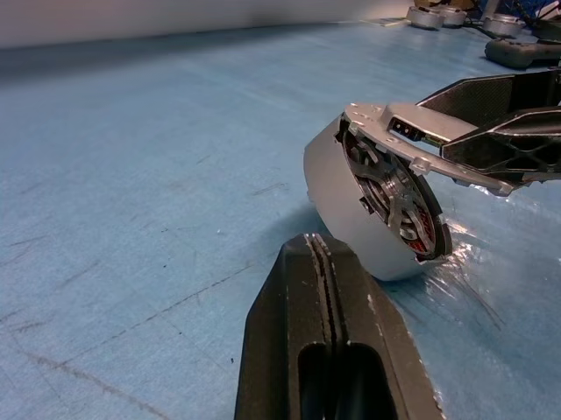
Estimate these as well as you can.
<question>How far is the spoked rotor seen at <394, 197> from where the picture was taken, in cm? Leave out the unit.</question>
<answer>17.4</answer>
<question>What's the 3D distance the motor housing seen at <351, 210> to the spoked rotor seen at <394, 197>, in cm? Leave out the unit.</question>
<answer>3.8</answer>
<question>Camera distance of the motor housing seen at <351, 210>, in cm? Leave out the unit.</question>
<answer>14.9</answer>
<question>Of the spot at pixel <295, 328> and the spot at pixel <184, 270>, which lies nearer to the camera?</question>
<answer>spot at pixel <295, 328></answer>
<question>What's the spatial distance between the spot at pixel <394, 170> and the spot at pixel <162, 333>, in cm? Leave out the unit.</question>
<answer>13.4</answer>
